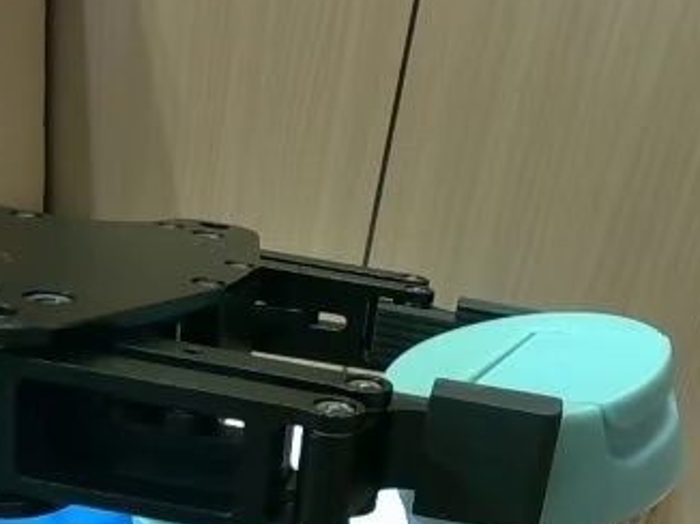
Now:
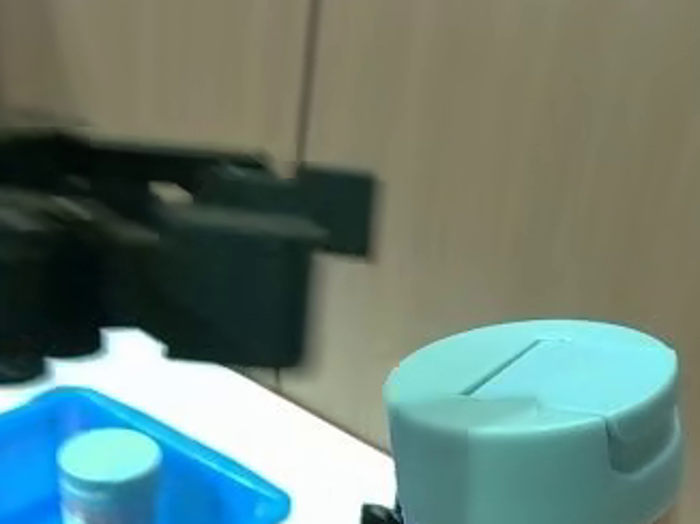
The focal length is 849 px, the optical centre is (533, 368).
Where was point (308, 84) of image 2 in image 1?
[390, 130]
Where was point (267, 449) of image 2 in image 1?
hidden
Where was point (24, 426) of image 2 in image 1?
hidden
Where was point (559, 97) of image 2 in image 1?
[641, 162]
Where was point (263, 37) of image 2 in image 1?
[349, 81]
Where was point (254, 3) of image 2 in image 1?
[343, 48]
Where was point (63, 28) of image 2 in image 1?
[154, 58]
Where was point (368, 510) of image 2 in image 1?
out of view
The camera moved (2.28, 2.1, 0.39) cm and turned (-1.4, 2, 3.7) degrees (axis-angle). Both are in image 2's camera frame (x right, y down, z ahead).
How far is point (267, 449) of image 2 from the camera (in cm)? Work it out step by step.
Match in image 1: hidden, so can't triangulate
Estimated depth ≈ 62.8 cm
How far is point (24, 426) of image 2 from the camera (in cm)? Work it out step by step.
Match in image 1: hidden, so can't triangulate
Estimated depth ≈ 48.3 cm
